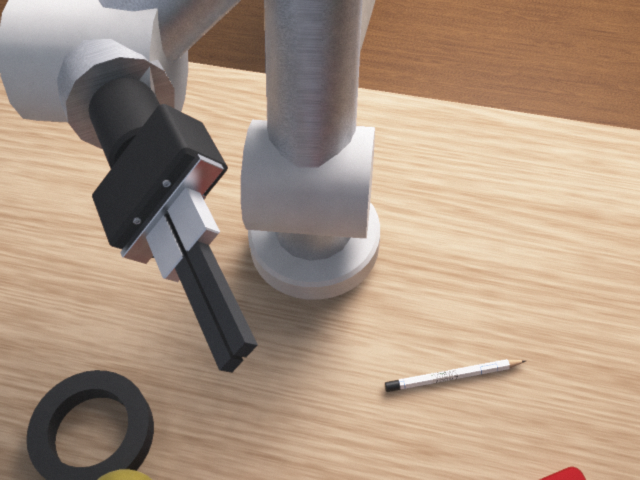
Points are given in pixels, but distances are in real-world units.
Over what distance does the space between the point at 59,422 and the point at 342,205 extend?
35.0 cm

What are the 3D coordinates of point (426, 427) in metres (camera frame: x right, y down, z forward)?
(0.103, 0.181, 0.723)

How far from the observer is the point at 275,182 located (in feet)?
2.26

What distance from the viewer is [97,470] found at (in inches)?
26.99

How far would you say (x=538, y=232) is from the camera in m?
0.84

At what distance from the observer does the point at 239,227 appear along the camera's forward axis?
85.6 cm

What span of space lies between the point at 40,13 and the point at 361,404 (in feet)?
1.48

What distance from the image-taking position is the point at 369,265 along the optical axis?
79.9 cm

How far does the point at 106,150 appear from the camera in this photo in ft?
1.73

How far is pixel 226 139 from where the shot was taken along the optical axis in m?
0.93

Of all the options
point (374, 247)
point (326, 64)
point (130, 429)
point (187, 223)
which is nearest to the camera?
point (187, 223)

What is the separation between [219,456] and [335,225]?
246 millimetres

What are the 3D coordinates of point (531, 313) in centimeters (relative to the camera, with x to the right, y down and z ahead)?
(22.2, 7.7, 78.6)

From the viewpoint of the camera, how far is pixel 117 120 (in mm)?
526

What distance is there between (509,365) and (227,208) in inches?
14.16

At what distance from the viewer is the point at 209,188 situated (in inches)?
19.78

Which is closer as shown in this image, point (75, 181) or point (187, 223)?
point (187, 223)

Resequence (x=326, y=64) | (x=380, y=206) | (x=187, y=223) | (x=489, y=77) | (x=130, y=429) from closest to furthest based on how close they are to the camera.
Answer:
(x=187, y=223)
(x=326, y=64)
(x=130, y=429)
(x=380, y=206)
(x=489, y=77)

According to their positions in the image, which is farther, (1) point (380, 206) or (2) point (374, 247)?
(1) point (380, 206)

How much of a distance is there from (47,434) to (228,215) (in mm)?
305

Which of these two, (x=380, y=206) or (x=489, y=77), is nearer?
(x=380, y=206)

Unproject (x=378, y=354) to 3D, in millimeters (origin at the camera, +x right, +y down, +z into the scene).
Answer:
(60, 117, 766)

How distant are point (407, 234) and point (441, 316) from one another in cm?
10.8
